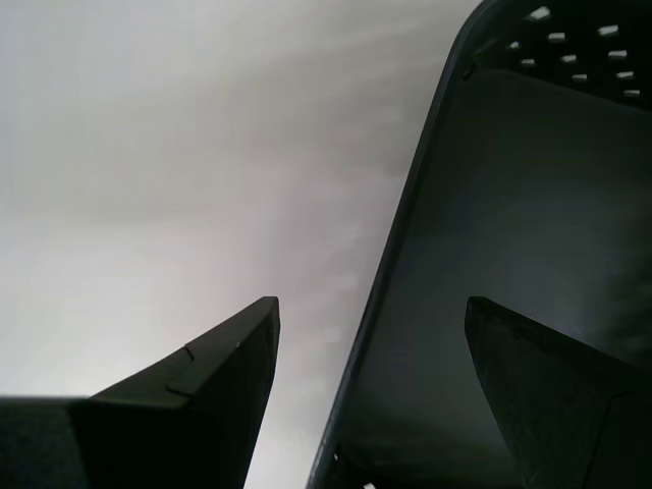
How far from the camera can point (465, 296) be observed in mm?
161

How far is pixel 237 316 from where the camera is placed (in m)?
0.089

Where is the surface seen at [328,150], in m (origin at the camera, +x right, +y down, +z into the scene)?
(-0.002, -0.038, 0.156)

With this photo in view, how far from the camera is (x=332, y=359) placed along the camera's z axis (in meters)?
0.171

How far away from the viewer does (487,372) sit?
92 millimetres

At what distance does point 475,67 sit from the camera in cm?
14.3

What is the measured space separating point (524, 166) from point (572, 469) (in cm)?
11.2

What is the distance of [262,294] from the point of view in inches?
6.65

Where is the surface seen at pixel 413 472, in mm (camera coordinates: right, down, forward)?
(35, 99, 176)

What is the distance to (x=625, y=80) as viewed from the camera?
0.133 metres

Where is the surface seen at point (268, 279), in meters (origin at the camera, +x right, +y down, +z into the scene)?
(-0.028, 0.013, 0.168)

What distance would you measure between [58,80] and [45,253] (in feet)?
0.242

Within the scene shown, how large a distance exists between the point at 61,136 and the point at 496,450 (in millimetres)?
230

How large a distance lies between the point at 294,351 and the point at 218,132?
0.316ft

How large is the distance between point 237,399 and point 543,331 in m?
0.062

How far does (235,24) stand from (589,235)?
0.518 feet

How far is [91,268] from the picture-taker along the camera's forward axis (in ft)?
0.572

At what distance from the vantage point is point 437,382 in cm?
16.8
